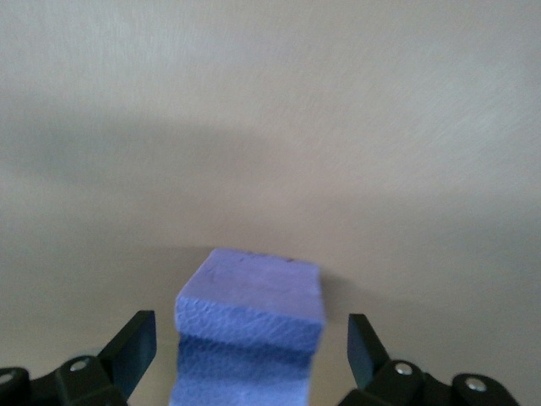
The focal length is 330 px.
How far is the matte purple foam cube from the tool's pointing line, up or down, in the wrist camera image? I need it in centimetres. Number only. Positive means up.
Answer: 2
